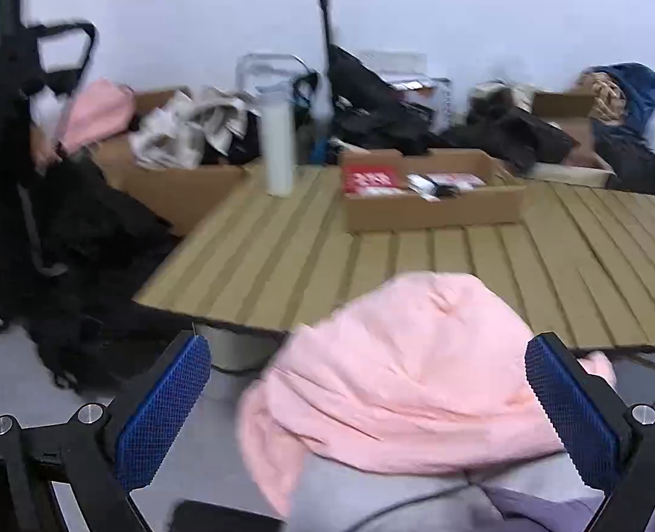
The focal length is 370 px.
distance camera the slatted tabletop at pixel 491,265
20.0 inches
Point to a pink garment, then give the depth in inches.
400,374, 11.9 inches
I'd like the distance from the camera to the surface at 336,30.
44.2 inches
So how far away from us is the surface at 615,56 in this picture?
34.7 inches
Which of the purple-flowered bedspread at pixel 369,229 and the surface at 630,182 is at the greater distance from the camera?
not in this picture
